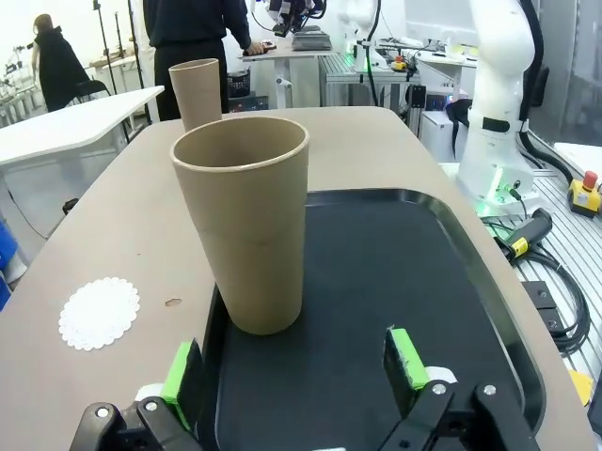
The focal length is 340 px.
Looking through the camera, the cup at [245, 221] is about 8 in away.
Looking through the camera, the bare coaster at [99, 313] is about 12 in away.
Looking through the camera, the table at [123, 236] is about 16 in away.
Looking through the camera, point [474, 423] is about 3 in away.
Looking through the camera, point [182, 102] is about 21 in away.
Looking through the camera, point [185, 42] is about 50 in away.
